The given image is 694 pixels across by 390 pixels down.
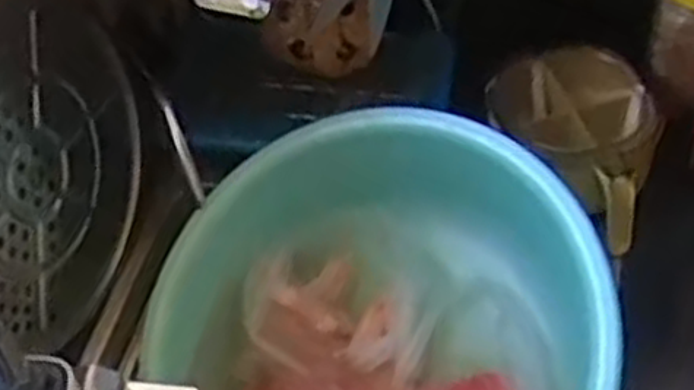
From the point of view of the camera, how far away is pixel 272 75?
0.91m

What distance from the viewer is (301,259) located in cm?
88.9

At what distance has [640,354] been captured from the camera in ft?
3.11

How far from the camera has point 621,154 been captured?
834mm

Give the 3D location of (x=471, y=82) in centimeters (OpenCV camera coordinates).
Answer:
(11.9, -10.8, 97.0)

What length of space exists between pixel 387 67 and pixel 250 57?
0.469ft

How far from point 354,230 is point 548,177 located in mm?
198

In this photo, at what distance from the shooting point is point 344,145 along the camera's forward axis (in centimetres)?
83.1

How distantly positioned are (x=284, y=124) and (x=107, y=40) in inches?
6.83

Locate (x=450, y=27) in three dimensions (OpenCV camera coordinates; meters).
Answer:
(0.096, -0.155, 0.933)

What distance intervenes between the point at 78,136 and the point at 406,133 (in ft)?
0.88

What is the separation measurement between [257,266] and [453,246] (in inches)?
6.89

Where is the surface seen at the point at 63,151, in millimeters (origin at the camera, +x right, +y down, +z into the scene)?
(-227, -35, 812)

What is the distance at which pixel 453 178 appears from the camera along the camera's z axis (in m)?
0.83

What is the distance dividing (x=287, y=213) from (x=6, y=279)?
9.53 inches

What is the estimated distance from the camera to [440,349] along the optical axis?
85.4cm

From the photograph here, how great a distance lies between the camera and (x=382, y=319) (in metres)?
0.87

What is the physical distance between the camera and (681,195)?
2.899ft
